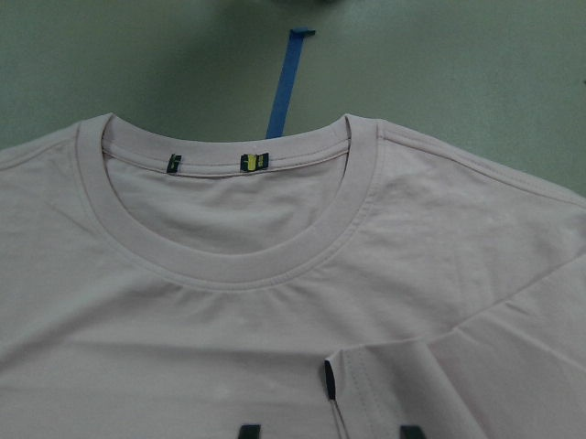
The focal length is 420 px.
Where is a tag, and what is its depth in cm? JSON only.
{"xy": [251, 162], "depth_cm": 25.5}
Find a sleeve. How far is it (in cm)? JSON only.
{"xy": [504, 375], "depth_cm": 20.5}
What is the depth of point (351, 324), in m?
0.219
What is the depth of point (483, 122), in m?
0.257
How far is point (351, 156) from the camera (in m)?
0.253
